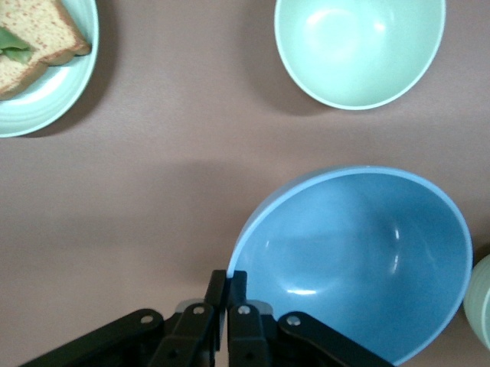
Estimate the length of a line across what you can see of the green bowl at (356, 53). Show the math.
Real size ≈ 12.6 cm
Edge pixels: (280, 55), (434, 55)
Size in the image = 434 − 280 = 154 px
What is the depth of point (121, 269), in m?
0.32
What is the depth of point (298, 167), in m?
0.31
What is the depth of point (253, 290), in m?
0.19
